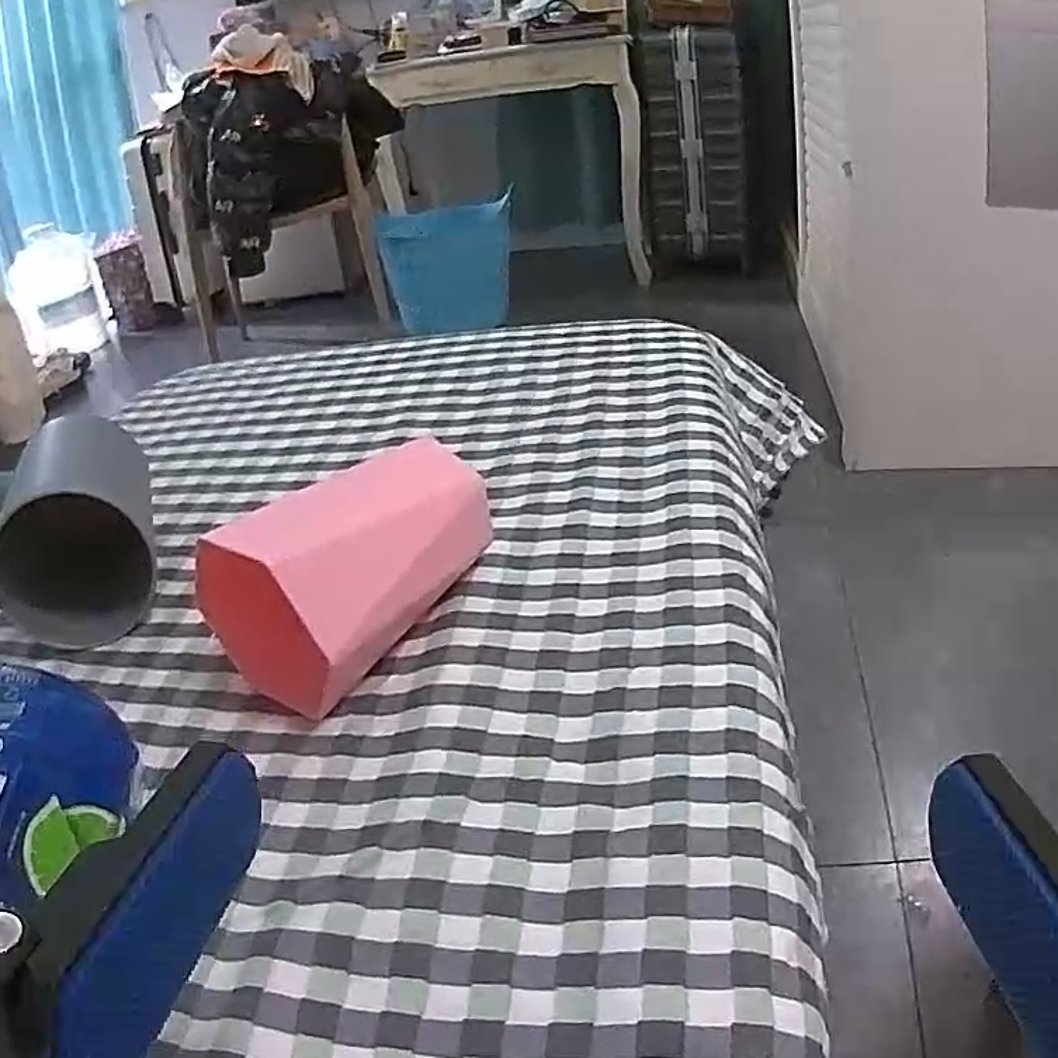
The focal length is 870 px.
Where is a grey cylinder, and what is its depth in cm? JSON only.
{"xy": [72, 547], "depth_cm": 34.8}
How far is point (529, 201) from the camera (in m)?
2.668
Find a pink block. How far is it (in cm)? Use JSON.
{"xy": [329, 572], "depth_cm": 25.1}
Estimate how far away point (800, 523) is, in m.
1.266
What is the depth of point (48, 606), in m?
0.313
